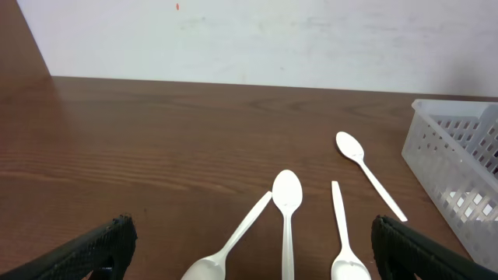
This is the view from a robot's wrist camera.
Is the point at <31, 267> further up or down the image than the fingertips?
down

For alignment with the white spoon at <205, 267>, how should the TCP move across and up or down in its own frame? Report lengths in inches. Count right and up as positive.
(-1.7, -5.5)

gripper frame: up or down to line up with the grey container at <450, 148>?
down

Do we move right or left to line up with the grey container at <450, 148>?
right

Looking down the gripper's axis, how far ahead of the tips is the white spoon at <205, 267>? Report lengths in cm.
8.9

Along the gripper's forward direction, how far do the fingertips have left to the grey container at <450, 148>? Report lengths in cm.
17.5

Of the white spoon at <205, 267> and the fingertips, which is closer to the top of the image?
the fingertips

